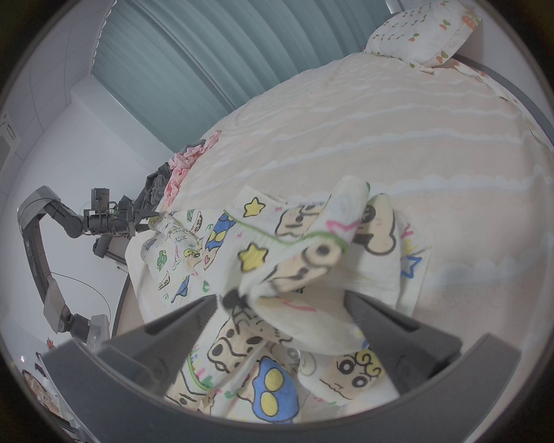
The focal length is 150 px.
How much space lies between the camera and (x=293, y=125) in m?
0.27

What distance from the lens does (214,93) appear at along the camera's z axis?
1.20m

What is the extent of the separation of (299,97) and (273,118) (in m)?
0.13

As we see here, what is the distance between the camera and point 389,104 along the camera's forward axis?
0.16 m

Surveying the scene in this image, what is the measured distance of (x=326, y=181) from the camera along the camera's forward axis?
154 mm

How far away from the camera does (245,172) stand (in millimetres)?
265

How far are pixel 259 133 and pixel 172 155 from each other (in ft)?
8.97

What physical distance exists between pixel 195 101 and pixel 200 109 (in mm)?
119

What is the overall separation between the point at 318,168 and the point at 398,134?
0.11 m

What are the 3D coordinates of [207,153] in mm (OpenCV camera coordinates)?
(-318, -313, 608)

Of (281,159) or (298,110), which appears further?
(298,110)

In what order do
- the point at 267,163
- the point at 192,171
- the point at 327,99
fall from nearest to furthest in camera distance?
the point at 267,163 < the point at 327,99 < the point at 192,171

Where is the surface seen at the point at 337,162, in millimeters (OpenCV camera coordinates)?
(71, -69, 159)

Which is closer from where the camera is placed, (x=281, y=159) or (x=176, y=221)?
(x=281, y=159)

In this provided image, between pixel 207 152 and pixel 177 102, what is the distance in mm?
1615

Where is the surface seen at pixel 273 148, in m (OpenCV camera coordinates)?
(-0.006, -0.135, 0.258)

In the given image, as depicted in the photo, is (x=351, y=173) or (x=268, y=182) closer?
(x=351, y=173)

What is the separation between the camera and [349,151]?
6.20 inches

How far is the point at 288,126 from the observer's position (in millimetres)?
280

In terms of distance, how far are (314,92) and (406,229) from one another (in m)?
0.44

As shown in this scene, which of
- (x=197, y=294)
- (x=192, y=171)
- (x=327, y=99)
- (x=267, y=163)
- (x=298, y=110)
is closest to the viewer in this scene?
(x=197, y=294)

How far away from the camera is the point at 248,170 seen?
10.31 inches

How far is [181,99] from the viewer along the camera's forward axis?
50.21 inches
